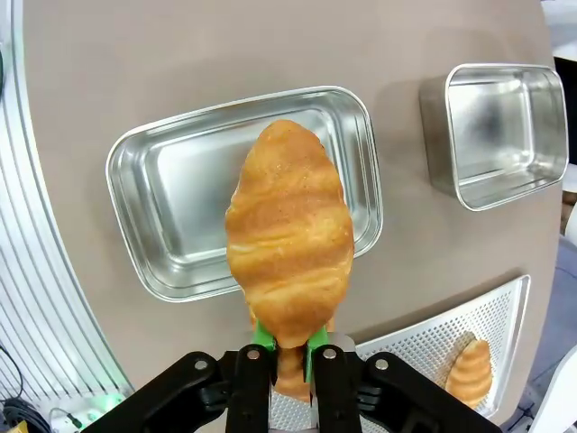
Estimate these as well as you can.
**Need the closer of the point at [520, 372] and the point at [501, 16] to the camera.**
point at [501, 16]

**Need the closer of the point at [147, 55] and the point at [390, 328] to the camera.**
point at [147, 55]

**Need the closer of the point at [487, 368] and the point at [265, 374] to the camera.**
point at [265, 374]

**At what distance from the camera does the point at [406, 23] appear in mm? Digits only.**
251

